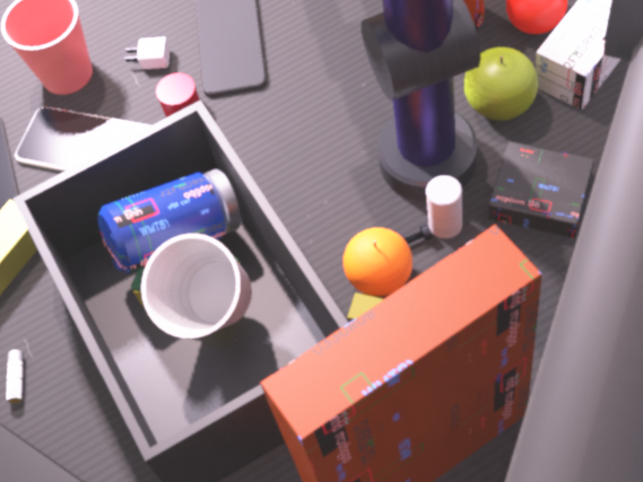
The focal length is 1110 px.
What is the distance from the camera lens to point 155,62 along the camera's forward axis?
1241mm

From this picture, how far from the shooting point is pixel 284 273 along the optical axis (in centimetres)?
109.8

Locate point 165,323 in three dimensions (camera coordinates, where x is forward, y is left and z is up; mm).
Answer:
(980, 137, -73)

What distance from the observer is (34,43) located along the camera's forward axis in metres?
1.25

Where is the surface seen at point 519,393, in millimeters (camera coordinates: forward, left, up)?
(942, -167, -129)

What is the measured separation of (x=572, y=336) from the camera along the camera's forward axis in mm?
483

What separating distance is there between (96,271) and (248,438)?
27.0 cm

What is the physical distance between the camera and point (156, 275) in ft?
3.27

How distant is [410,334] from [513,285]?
0.08m

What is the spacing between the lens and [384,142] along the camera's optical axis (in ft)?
3.69

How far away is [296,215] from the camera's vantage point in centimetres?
113.6

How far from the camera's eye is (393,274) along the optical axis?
1036mm

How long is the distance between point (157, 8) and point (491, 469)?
0.67m

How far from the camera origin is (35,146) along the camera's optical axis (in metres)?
1.21

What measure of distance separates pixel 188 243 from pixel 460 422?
0.941ft

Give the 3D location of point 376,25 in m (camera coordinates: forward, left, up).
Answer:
(0.955, -0.048, 0.186)
